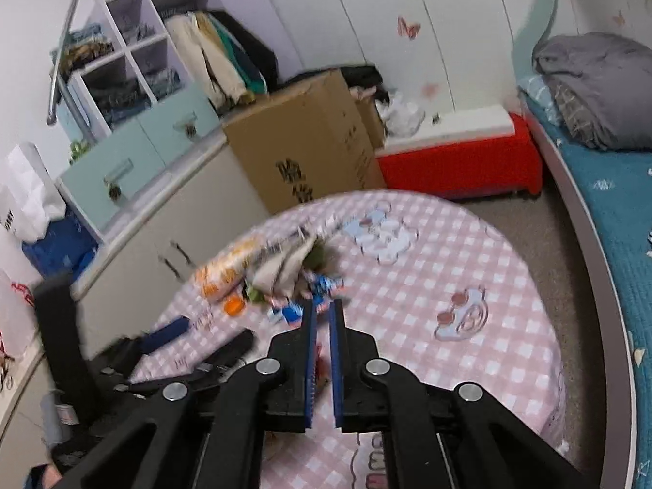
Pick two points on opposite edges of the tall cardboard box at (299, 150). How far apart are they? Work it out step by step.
True size ~ 54.0 cm
Edges: (244, 171), (363, 126)
Size in the image = sqrt((363 - 244)**2 + (171 - 126)**2) = 127 px
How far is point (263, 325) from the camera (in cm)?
36.3
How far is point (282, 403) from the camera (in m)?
0.069
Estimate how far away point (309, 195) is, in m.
1.211
